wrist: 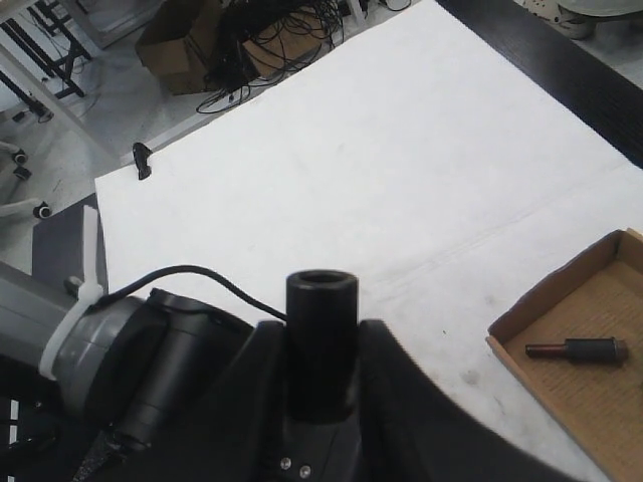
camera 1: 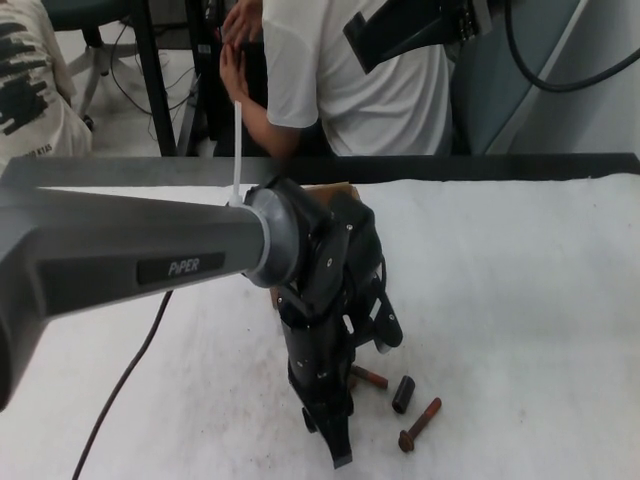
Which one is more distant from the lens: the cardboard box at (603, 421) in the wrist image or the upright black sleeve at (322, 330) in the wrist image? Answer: The cardboard box
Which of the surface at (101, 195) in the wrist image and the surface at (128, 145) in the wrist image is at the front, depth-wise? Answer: The surface at (101, 195) in the wrist image
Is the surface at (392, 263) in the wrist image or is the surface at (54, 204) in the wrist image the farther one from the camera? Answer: The surface at (54, 204) in the wrist image
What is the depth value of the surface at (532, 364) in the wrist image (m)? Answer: 0.420 m
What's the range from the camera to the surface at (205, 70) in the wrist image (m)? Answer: 2.034 m
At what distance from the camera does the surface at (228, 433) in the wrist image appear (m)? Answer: 0.071 m
